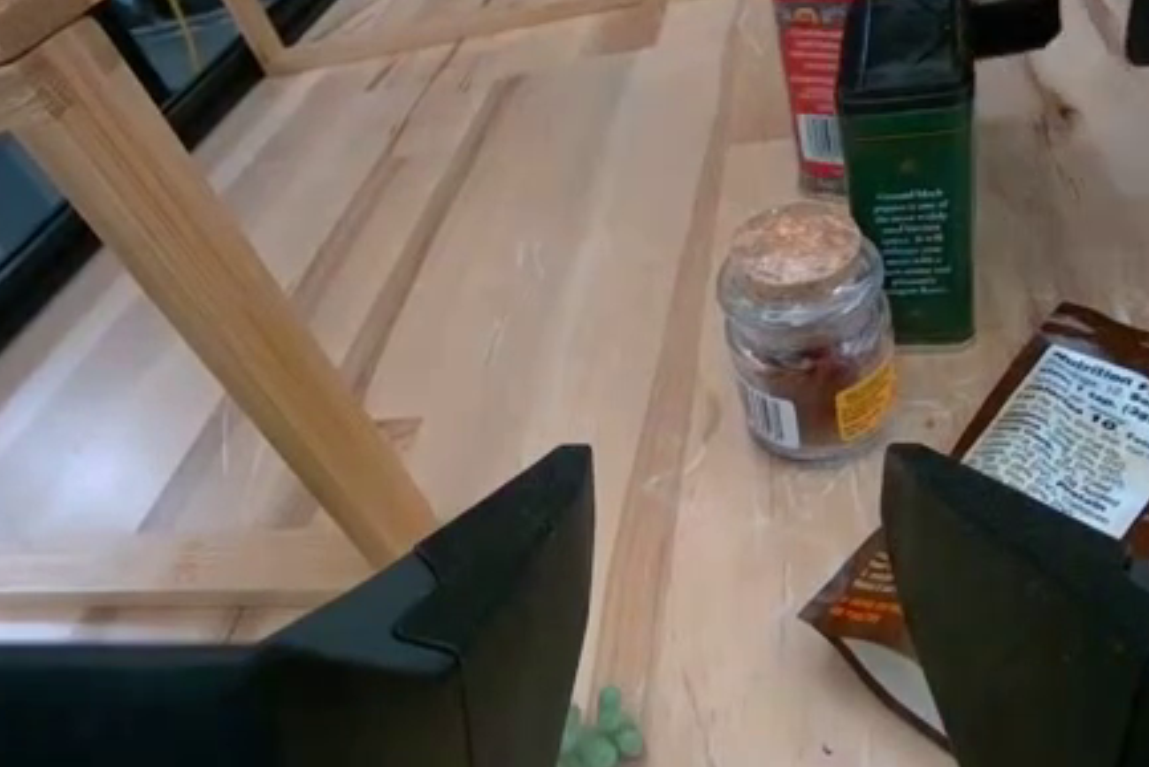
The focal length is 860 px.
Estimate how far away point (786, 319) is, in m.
0.194
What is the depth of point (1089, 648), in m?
0.065
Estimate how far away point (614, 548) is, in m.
0.220
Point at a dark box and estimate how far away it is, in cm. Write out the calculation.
Position in the image: (908, 163)
Opposite edges: (845, 165), (973, 162)
Size in pixels = sqrt((973 - 845)^2 + (165 - 162)^2) = 128 px
Physical size: about 3.0 cm
Distance = focal length * physical size / size in pixels = 860 * 3.0 / 128 = 20.2 cm
